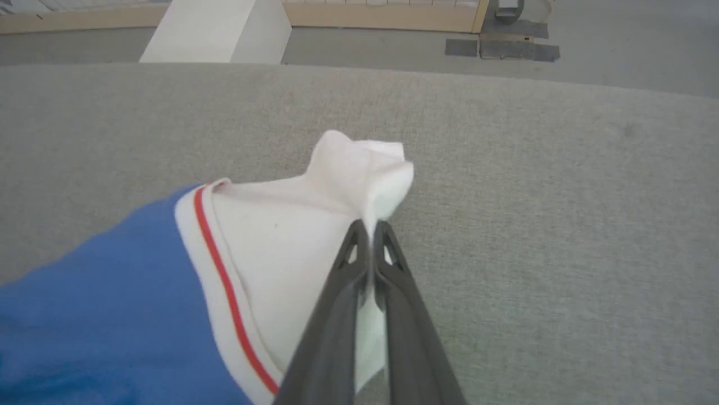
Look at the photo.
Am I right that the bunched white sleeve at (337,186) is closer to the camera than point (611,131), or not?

Yes.

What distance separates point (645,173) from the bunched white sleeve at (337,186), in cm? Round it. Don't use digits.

Eighteen centimetres.

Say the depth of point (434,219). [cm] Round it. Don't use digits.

Fifteen centimetres.

